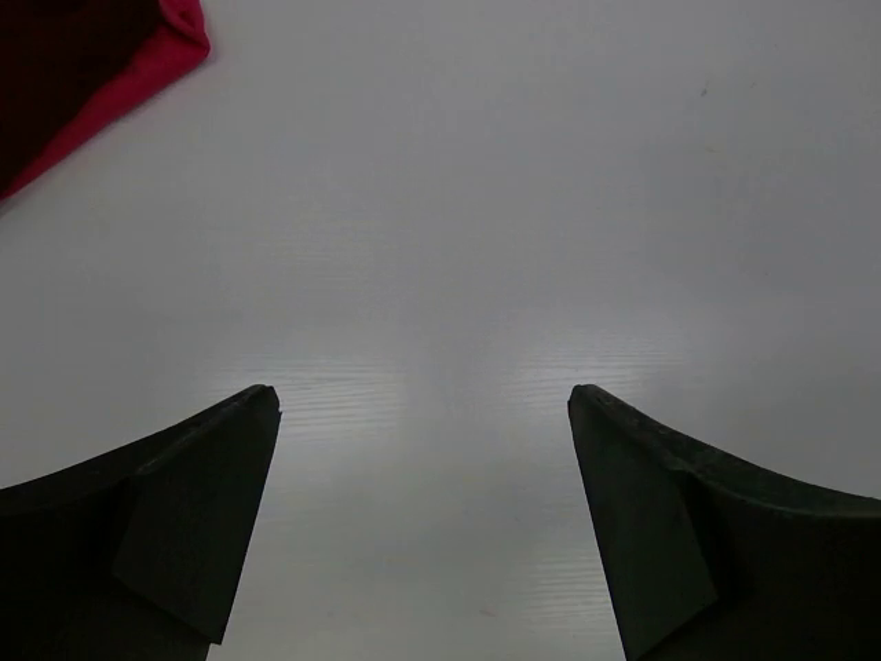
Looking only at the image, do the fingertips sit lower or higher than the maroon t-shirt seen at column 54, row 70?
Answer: lower
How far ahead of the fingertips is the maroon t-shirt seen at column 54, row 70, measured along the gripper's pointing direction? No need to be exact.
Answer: 11 in
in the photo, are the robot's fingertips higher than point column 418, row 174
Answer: no
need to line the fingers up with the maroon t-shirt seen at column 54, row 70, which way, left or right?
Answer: left
